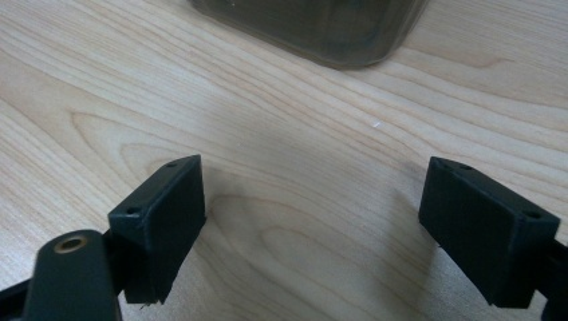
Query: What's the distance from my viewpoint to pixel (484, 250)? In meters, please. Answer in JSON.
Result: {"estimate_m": 0.068}
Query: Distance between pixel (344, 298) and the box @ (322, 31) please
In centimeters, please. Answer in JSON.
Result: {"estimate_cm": 11.0}
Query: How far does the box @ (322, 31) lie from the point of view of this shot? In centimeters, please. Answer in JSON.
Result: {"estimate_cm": 13.2}
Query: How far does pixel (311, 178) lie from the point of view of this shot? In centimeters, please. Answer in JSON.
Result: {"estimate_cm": 10.9}
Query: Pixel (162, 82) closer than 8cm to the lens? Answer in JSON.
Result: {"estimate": false}
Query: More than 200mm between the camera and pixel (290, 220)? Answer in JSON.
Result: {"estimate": false}
